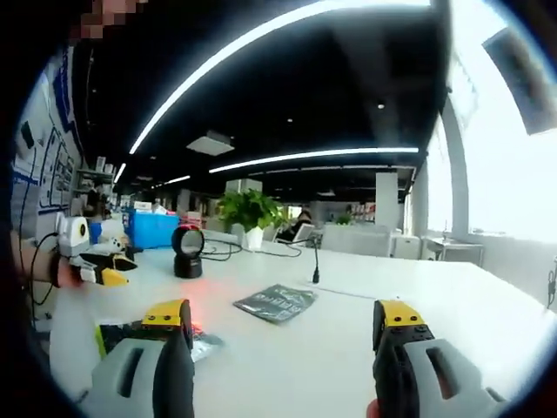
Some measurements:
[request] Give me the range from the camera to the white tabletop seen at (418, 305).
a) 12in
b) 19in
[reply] a
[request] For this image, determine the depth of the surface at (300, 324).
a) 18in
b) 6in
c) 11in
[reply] c
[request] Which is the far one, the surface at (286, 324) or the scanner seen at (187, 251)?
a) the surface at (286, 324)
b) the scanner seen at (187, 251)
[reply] b
